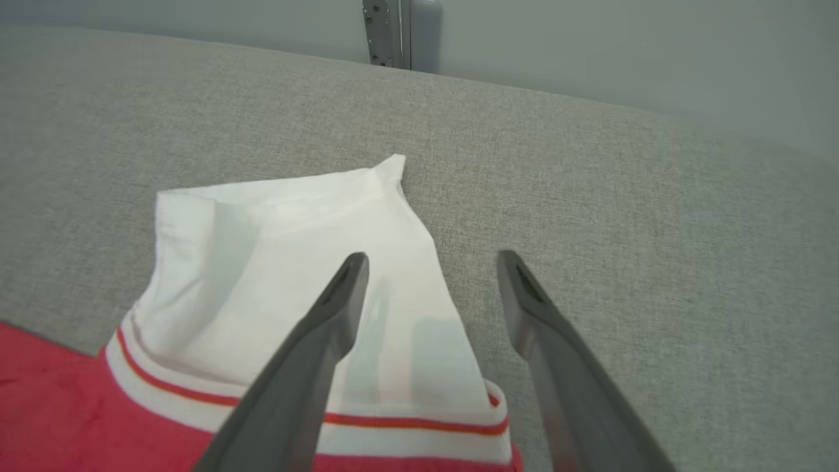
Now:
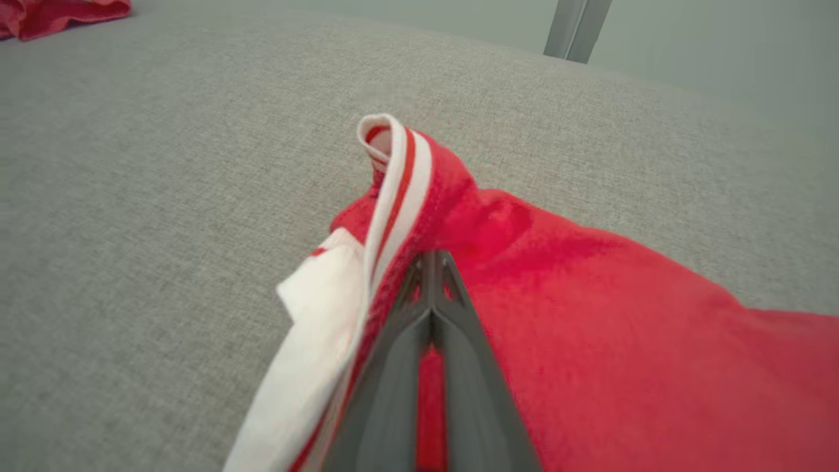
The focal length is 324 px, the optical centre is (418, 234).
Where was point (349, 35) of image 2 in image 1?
out of view
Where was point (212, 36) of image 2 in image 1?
out of view
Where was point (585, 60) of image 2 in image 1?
out of view
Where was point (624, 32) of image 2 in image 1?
out of view
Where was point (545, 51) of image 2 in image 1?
out of view
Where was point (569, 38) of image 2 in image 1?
out of view
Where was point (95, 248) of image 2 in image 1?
out of view
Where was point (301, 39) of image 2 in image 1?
out of view
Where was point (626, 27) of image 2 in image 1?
out of view
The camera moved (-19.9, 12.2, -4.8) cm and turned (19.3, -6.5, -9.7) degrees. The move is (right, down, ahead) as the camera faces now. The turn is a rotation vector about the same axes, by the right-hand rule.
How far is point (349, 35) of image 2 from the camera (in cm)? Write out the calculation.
Match in image 1: out of view, so can't triangulate
Estimated depth ≈ 26.6 cm
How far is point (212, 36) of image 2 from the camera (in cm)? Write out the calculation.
Match in image 1: out of view, so can't triangulate
Estimated depth ≈ 25.1 cm
